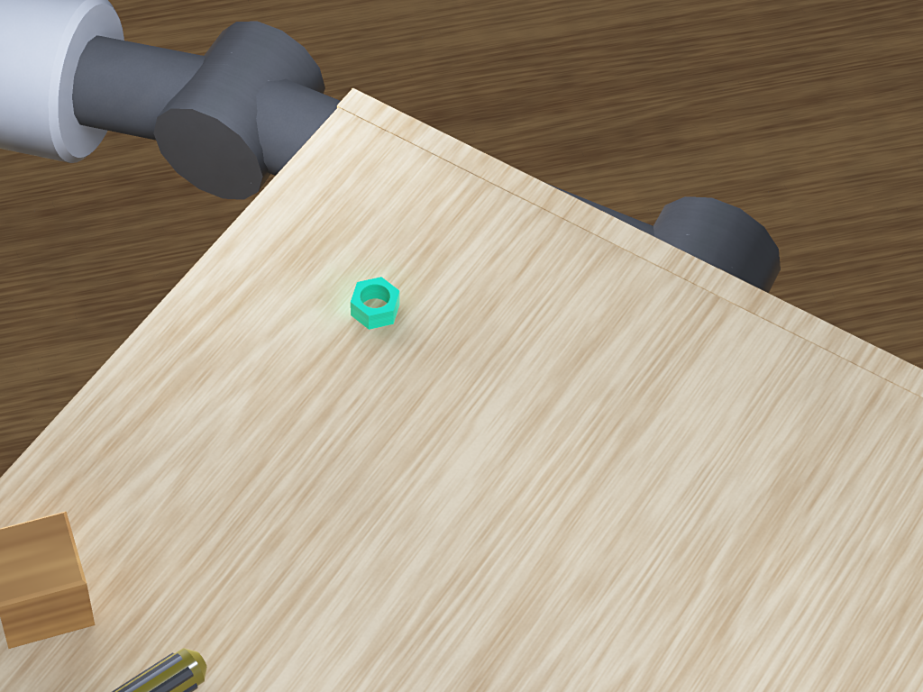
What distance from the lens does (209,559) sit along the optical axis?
2.045 feet

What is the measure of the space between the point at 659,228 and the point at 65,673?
0.375 meters

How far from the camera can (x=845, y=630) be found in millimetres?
616

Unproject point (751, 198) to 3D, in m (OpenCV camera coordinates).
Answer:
(0.337, -0.171, 2.707)

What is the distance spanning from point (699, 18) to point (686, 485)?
2292 mm

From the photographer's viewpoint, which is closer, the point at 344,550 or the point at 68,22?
the point at 344,550

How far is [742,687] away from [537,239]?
0.516ft

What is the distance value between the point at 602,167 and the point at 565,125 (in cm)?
7.6

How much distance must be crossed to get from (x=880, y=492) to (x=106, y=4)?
1.659ft

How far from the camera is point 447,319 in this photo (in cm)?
67.4

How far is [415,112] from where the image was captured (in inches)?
109.18

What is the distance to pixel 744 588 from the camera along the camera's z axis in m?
0.622

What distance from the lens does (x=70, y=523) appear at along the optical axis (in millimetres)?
629

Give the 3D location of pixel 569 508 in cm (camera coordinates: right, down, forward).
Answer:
(2.9, 4.4, 63.6)

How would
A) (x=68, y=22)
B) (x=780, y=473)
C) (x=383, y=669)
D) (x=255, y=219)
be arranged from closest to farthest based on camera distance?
(x=383, y=669), (x=780, y=473), (x=255, y=219), (x=68, y=22)

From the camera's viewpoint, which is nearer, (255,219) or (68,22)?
(255,219)

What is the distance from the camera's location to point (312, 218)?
0.695 m

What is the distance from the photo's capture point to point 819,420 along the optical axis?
2.152 feet

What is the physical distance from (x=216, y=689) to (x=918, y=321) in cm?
209.0

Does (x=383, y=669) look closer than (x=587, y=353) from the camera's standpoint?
Yes

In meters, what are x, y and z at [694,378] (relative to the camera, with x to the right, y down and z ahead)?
(0.066, 0.009, 0.663)

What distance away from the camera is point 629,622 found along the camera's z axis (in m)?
0.615

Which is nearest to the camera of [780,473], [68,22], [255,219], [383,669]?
[383,669]
